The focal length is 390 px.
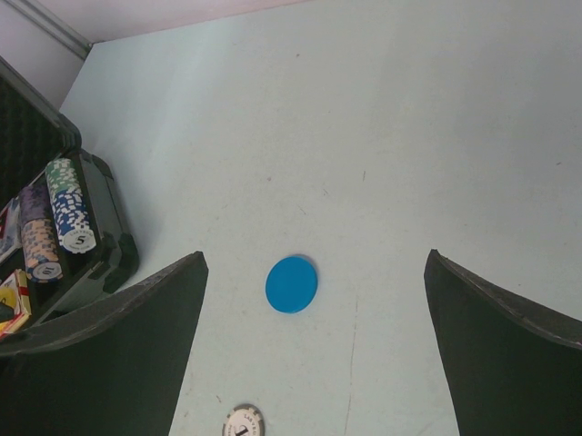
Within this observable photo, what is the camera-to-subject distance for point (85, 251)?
446mm

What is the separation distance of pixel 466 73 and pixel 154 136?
401 millimetres

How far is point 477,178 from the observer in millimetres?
299

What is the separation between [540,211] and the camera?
0.27 meters

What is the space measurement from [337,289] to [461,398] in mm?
216

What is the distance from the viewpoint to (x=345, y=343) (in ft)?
1.00

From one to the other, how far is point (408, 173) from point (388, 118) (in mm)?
64

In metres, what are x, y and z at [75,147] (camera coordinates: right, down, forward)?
(-0.290, -0.095, 0.546)

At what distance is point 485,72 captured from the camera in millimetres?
329

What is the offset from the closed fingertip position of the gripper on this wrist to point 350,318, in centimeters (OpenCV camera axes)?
(3.9, 6.3, 16.1)

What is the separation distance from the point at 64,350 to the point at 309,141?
0.35 m

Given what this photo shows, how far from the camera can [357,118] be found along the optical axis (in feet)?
1.25

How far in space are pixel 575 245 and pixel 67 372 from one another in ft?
0.95

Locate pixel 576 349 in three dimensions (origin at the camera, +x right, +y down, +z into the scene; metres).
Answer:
(0.048, 0.022, 0.062)

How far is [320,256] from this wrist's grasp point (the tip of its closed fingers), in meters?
0.20

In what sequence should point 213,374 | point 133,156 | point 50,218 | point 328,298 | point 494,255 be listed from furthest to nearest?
point 133,156 > point 50,218 > point 213,374 > point 328,298 > point 494,255

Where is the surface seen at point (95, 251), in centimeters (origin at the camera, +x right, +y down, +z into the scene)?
(-21.2, 3.6, 44.0)

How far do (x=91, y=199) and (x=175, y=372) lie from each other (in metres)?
0.40

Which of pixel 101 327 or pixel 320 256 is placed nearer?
pixel 101 327

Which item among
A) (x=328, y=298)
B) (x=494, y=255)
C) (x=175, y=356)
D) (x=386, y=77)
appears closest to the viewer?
(x=175, y=356)

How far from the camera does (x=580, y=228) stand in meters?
0.25

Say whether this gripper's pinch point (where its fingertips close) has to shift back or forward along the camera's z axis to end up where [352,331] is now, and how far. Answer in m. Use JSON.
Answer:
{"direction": "forward", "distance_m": 0.157}

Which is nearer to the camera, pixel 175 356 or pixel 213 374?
pixel 175 356

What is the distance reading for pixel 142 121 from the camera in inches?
22.68

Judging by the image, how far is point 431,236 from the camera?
0.30m

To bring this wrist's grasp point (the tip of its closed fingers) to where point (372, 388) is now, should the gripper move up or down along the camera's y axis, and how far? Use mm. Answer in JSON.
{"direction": "down", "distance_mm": 108}

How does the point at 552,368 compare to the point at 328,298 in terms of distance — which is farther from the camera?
the point at 328,298
